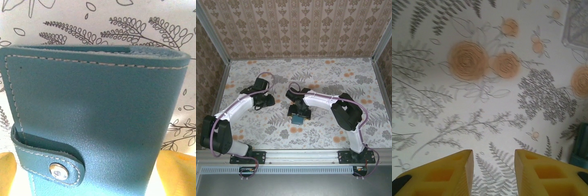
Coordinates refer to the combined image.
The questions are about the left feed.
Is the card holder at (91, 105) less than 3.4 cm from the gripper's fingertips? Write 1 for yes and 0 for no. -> 0
